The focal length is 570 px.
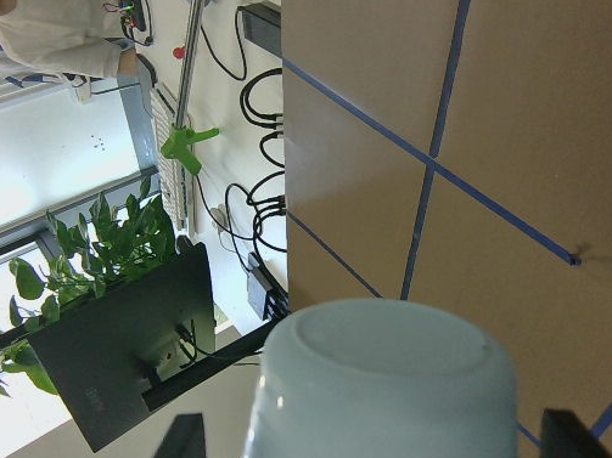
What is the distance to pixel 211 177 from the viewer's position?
1238 mm

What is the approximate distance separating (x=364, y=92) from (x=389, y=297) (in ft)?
0.864

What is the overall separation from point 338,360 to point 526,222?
0.383 m

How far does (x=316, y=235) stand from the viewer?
2.588ft

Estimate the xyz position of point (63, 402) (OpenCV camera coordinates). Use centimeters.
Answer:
(-43.3, 31.1, 103.2)

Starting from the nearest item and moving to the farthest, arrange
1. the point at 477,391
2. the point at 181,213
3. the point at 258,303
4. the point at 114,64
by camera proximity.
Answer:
the point at 477,391, the point at 258,303, the point at 181,213, the point at 114,64

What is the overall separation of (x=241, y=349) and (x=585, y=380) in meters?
0.783

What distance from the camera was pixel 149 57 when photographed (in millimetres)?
1221

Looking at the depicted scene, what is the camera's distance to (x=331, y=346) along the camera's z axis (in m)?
0.132

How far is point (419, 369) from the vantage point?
0.125 meters

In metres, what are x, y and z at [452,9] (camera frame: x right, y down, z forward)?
(0.113, -0.170, 0.432)

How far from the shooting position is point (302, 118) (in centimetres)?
68.1

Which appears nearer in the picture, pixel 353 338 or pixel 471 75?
pixel 353 338

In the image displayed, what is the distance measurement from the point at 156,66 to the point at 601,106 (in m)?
1.013

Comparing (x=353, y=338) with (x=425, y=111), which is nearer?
(x=353, y=338)

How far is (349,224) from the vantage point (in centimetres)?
70.2

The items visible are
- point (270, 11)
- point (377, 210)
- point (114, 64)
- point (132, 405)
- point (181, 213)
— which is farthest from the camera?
point (114, 64)

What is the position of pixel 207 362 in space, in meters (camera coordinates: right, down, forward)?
(-0.197, 0.269, 1.148)

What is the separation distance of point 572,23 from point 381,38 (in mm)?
187

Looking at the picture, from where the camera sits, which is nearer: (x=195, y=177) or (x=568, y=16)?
(x=568, y=16)

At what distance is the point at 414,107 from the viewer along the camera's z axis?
515 mm

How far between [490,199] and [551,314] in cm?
11.4

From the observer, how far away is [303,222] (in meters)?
0.806
